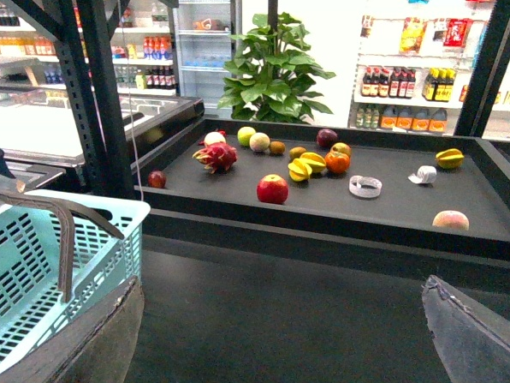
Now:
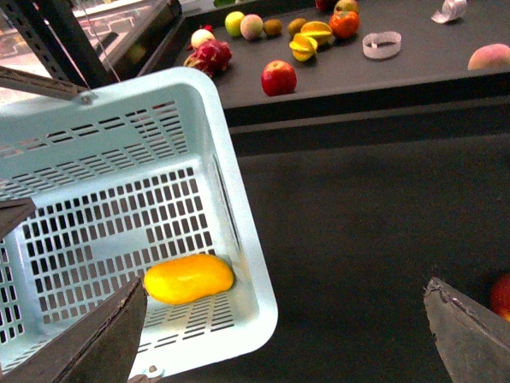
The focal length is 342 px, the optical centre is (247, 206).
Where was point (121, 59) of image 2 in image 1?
[140, 135]
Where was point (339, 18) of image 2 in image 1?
[333, 156]
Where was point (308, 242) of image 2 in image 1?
[265, 342]
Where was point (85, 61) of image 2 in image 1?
[111, 128]
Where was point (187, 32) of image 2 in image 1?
[203, 131]
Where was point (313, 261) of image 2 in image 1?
[266, 363]
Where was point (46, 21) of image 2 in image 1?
[92, 88]
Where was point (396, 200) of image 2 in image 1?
[355, 322]
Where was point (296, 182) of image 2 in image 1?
[267, 283]
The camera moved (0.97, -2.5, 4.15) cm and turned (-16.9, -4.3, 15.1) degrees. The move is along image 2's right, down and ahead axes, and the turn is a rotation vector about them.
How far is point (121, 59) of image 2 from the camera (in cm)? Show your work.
Match in image 1: (140, 135)
Lens distortion: small
With the camera's turn undone = (140, 135) rotated by (16.9, 4.3, -15.1) degrees = (129, 55)
Parallax in x = 129 - 121 = 8 px, too small to triangulate
Depth: about 102.4 cm
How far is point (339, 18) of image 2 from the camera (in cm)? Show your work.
Match in image 1: (333, 156)
Lens distortion: small
With the camera's turn undone = (333, 156) rotated by (16.9, 4.3, -15.1) degrees = (339, 15)
Parallax in y = 15 - 18 = -3 px, too small to triangulate
Depth: about 98.3 cm
